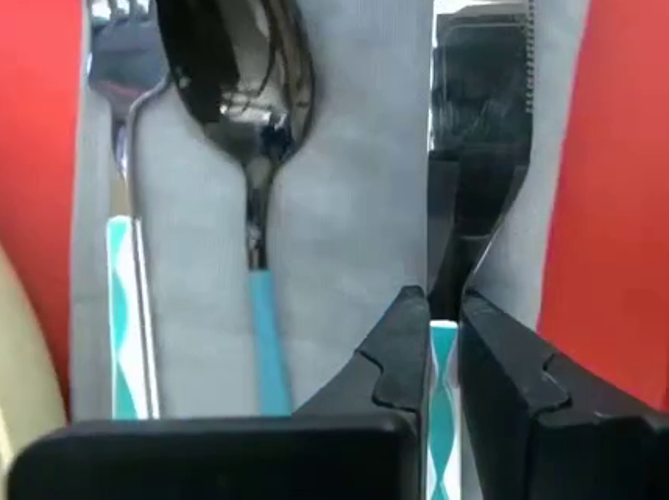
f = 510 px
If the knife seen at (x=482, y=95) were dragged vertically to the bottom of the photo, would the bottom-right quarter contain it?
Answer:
yes
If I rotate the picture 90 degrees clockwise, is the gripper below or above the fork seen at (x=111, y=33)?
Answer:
below
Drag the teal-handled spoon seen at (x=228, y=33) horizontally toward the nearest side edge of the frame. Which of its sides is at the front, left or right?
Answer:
left
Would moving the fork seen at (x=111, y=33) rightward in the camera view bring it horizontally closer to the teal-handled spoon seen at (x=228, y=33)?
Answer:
yes
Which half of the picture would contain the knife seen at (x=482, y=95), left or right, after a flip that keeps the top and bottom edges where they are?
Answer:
left
